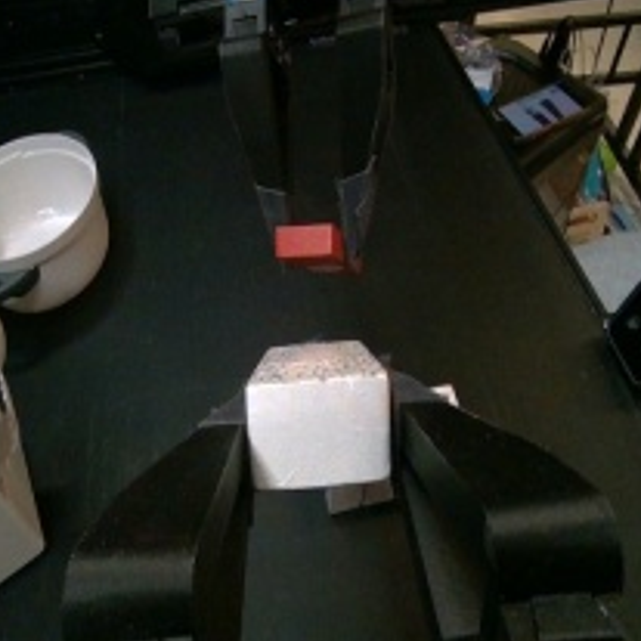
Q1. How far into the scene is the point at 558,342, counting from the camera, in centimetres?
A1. about 38.9 cm

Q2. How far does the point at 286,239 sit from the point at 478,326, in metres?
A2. about 0.261 m

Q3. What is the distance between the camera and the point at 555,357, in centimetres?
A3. about 38.2 cm

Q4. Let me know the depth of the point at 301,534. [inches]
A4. about 12.3 in

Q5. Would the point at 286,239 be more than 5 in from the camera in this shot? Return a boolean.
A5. true

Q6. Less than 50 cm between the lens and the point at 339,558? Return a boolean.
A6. true

